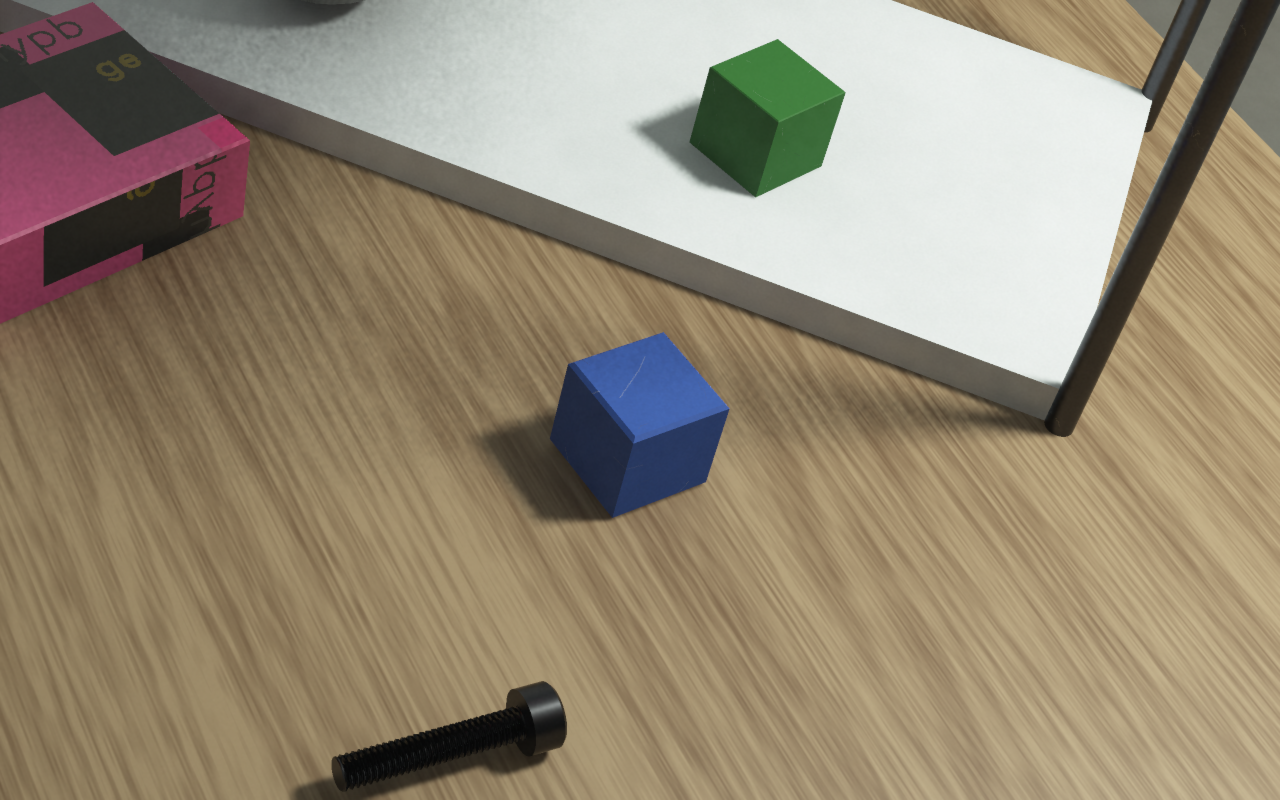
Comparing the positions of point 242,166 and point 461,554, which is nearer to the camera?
point 461,554

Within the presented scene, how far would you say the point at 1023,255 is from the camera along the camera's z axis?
628mm

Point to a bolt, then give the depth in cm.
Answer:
(516,723), 48.1 cm

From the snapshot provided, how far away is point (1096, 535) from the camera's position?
1.878 feet

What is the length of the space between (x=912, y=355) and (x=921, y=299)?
0.056ft

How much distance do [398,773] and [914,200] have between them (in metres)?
0.252

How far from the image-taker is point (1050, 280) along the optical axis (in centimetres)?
62.3

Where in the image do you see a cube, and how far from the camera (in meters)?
(638,423), 0.527 meters

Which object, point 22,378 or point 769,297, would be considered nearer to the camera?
point 22,378

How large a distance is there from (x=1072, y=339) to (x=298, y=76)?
228 millimetres

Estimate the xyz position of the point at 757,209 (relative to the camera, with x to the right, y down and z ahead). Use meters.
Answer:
(0.033, -0.053, 0.619)

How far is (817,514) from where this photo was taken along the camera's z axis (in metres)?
0.558

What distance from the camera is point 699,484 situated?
1.823 feet

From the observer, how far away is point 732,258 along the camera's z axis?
0.602 meters

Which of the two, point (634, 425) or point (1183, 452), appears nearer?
point (634, 425)

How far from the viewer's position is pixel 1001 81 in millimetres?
687

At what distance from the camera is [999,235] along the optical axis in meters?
0.633

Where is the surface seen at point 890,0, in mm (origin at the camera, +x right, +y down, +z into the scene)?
(80, -128, 707)

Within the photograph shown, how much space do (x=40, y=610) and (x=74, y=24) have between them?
0.180 m
